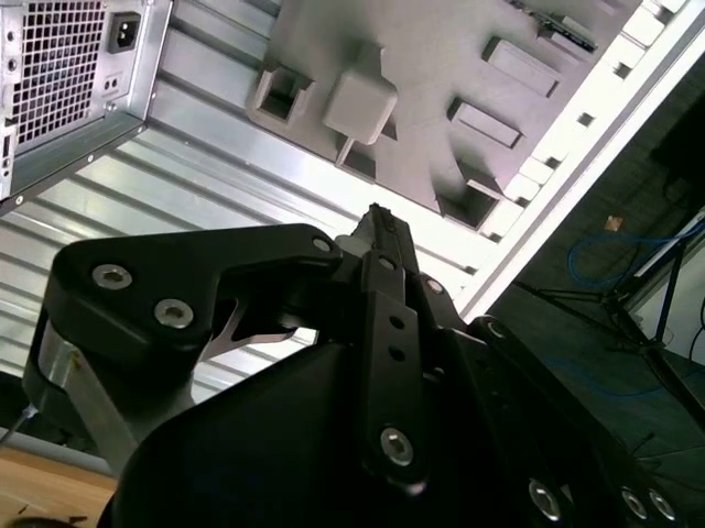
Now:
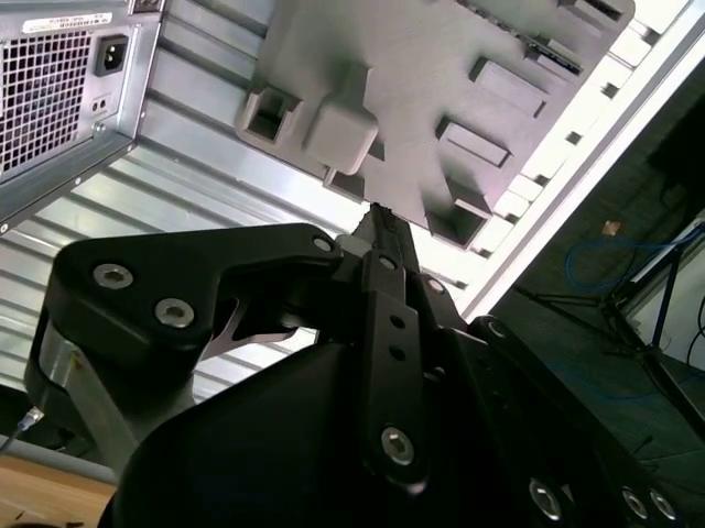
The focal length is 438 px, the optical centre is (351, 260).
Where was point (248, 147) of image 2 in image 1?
[259, 130]
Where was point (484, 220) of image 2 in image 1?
[495, 201]
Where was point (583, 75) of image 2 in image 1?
[596, 54]
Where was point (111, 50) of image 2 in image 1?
[124, 27]
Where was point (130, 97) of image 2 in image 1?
[141, 78]
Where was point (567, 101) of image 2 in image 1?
[580, 81]
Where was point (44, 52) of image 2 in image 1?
[60, 22]
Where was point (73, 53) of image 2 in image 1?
[87, 26]
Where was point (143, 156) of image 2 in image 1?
[153, 139]
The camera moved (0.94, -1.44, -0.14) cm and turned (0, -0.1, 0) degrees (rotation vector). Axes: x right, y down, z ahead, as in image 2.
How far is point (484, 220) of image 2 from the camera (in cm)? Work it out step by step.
Same point in image 1: (495, 201)
Lens distortion: small
With the camera's turn undone = (495, 201) rotated by (0, 0.1, 0) degrees = (496, 201)
Shift in y = 201 − 220 = -19 px
Pixels from centre = 201 − 260 = -59 px
Depth = (focal length × move down − pixels from centre × move ahead) ÷ shift = (438 × (-1.44) − (-59) × (-0.14)) ÷ (-19) = (-630.72 − 8.26) ÷ (-19) = -638.98 ÷ (-19) = 33.6 cm
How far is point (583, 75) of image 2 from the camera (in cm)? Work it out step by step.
Same point in image 1: (596, 54)
Lens distortion: small
With the camera's turn undone = (596, 54) rotated by (0, 0.1, 0) degrees = (597, 54)
Shift in y = 54 − 75 = -21 px
Pixels from centre = 54 − 260 = -206 px
Depth = (focal length × move down − pixels from centre × move ahead) ÷ shift = (438 × (-1.44) − (-206) × (-0.14)) ÷ (-21) = (-630.72 − 28.84) ÷ (-21) = -659.56 ÷ (-21) = 31.4 cm
